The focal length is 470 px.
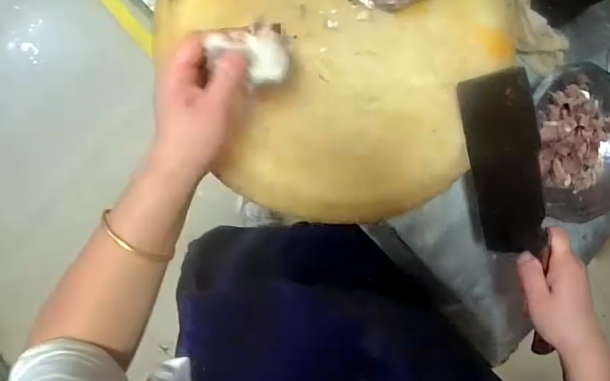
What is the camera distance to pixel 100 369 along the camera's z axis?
295 mm

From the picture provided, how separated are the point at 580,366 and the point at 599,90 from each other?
380 millimetres

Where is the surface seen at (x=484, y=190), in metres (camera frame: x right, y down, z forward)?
(0.199, 0.004, 0.489)

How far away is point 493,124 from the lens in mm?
449

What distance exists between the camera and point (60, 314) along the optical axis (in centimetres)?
33.3

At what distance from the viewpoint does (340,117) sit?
0.50m

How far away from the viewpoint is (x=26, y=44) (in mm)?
1207

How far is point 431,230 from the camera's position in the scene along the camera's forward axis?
561 mm

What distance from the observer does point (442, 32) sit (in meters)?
0.49

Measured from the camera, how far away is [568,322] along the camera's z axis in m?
0.37

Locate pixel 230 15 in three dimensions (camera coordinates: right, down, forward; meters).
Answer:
(-0.079, -0.188, 0.474)

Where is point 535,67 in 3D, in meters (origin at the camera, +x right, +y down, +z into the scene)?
(0.308, -0.151, 0.544)

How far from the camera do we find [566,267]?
1.304ft
